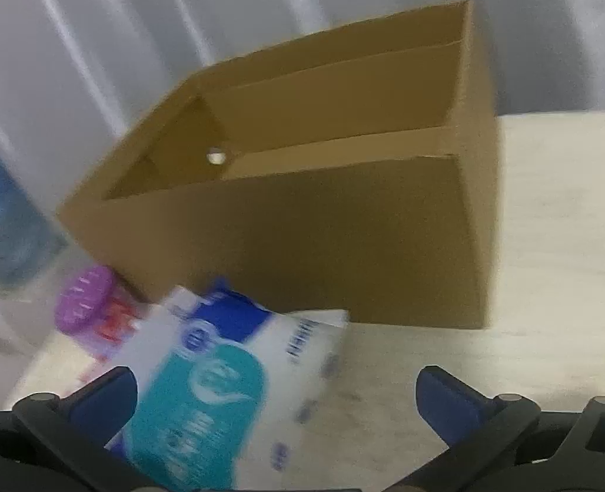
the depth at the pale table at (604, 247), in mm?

Relative to the camera, the pale table at (604, 247) sits at a depth of 220 mm.

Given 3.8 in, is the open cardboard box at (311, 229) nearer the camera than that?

no

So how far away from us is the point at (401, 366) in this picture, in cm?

From where the picture was taken, the point at (401, 366) is about 22.7 cm away.

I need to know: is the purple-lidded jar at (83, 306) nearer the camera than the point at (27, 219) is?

yes

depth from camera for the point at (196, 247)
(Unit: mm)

The point at (196, 247) is at a depth of 247 mm.

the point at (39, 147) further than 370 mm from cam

yes

